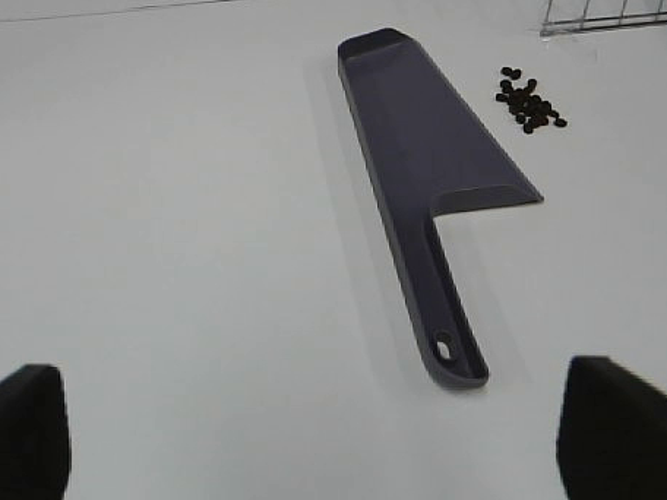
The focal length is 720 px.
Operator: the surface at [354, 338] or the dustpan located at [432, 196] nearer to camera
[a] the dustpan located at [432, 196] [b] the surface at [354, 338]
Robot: b
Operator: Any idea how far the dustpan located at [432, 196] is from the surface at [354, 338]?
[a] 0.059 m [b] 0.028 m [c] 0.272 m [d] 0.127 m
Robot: d
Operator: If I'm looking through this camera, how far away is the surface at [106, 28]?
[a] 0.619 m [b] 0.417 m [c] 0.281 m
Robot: a
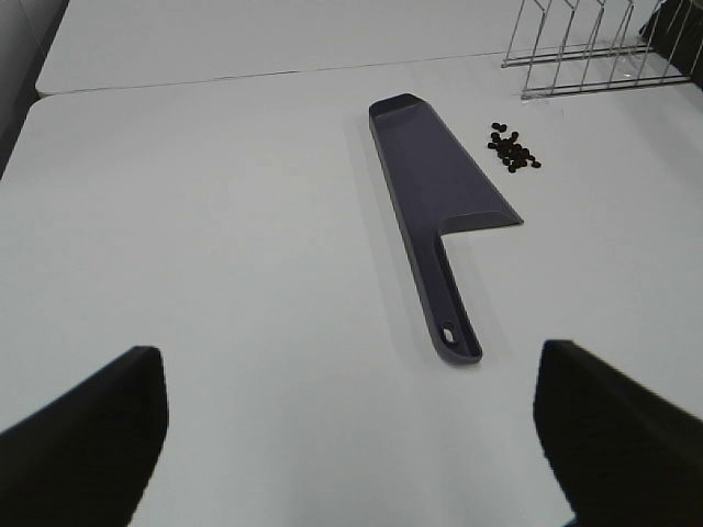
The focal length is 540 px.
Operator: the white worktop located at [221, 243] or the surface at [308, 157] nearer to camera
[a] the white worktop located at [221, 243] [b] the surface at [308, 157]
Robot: a
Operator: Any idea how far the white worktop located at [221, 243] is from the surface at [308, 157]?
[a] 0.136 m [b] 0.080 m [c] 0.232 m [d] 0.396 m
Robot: a
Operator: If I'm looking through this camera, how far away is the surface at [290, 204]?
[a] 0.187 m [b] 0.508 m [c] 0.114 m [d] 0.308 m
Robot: b
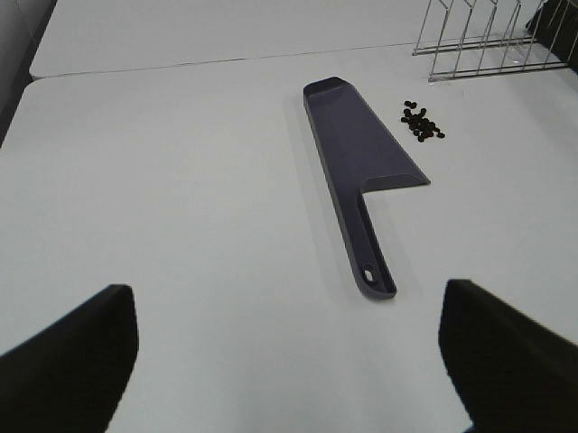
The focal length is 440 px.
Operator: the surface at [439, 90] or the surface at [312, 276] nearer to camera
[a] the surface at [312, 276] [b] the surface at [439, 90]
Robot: a
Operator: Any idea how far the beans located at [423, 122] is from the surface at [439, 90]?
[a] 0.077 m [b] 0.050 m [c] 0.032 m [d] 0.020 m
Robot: a
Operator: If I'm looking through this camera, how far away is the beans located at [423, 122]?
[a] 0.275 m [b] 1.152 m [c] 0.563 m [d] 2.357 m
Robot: c
